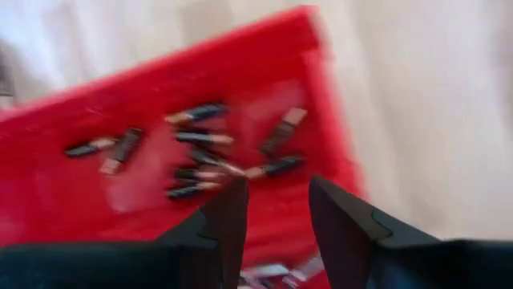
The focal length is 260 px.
The TCP must translate sideways to align with the batteries at pixel (199,137), by 58mm to the left.
Distance from the fingertips to the red tray at pixel (48,209): 256mm.
The batteries at pixel (199,137) lie ahead of the gripper tips, along the gripper axis, by 113mm.
